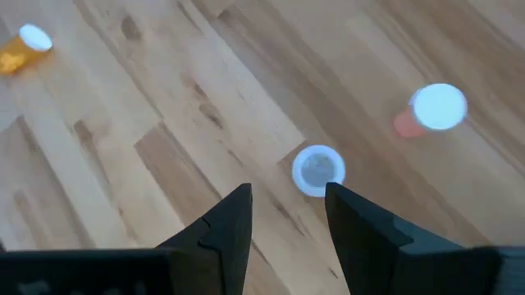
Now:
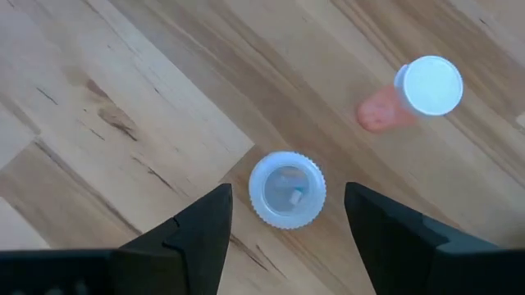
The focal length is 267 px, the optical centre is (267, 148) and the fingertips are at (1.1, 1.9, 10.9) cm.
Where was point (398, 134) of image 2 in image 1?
[428, 143]
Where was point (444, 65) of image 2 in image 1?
[451, 90]
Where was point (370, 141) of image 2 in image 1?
[401, 146]
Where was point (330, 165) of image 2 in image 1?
[363, 160]
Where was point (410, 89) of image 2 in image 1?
[420, 109]
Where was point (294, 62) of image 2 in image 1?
[345, 79]
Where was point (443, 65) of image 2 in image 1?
[450, 90]
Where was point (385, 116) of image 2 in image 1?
[413, 127]
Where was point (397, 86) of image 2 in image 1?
[410, 106]
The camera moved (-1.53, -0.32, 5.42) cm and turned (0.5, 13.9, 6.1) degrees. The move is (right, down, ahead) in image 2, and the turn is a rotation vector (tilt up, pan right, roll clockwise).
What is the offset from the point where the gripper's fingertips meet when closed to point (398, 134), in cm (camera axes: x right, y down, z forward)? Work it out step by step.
In image 1: (428, 143)
Lens distortion: small
With the camera's turn undone = (428, 143) rotated by (-0.5, -13.9, -6.1) degrees = (349, 134)
Shift in x = 349 - 398 = -49 px
Pixels from centre = 349 - 267 = 82 px
Depth = (focal length * move right - pixels from centre * move ahead) / shift = (267 * (-1.53) - 82 * 5.42) / (-49) = (-408.51 - 444.44) / (-49) = -852.95 / (-49) = 17.4 cm
Right of the camera = (x - centre x) * depth / focal length = (398 - 267) * 17.4 / 267 = 8.5 cm
Down from the camera = (y - centre y) * depth / focal length = (134 - 148) * 17.4 / 267 = -0.9 cm
Offset = (right, down, depth) - fingertips = (8.5, -0.9, 17.4) - (1.1, 1.9, 10.9) = (7.4, -2.8, 6.5) cm
Between the fingers? no
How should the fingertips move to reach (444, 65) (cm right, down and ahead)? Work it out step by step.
In image 1: (451, 90)
Lens distortion: small
With the camera's turn undone = (451, 90) rotated by (-0.5, -13.9, -6.1) degrees = (362, 85)
Shift in x = 362 - 444 = -82 px
Pixels from centre = 362 - 267 = 95 px
Depth = (focal length * move right - pixels from centre * move ahead) / shift = (267 * (-1.53) - 95 * 5.42) / (-82) = (-408.51 - 514.9) / (-82) = -923.41 / (-82) = 11.3 cm
Right of the camera = (x - centre x) * depth / focal length = (444 - 267) * 11.3 / 267 = 7.5 cm
Down from the camera = (y - centre y) * depth / focal length = (65 - 148) * 11.3 / 267 = -3.5 cm
Offset = (right, down, depth) - fingertips = (7.5, -3.5, 11.3) - (1.1, 1.9, 10.9) = (6.4, -5.4, 0.4) cm
Between the fingers? no
